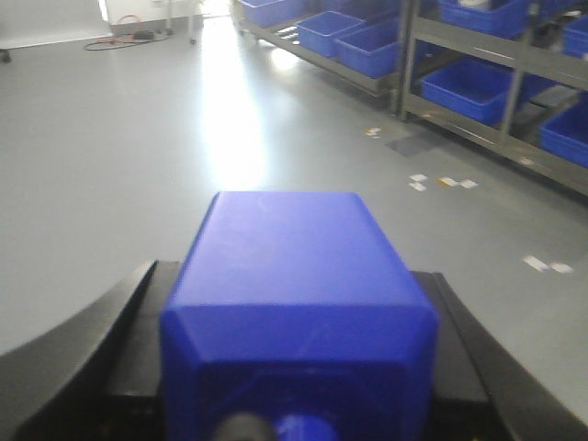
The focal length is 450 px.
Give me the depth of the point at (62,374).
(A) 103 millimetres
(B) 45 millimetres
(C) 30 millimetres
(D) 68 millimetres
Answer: D
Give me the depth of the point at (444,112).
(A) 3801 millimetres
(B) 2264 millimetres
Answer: B
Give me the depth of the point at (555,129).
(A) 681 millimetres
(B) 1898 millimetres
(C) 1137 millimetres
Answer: B
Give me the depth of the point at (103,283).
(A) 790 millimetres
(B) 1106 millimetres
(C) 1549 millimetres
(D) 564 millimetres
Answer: C
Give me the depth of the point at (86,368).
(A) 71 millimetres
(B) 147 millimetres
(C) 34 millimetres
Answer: A
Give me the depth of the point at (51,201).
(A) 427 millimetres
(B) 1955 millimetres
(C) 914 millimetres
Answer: B
